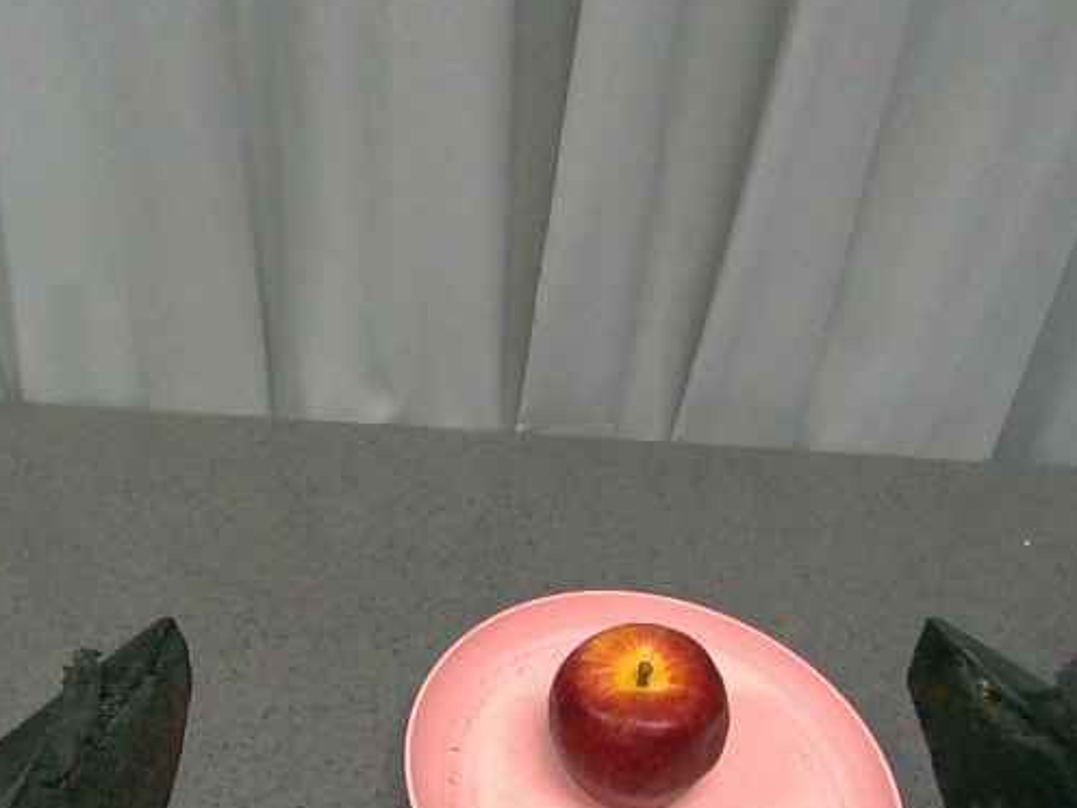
> Give me the width of the apple at <641, 713>, please.
[A] 3.1 in
[B] 6.2 in
[C] 12.4 in
A
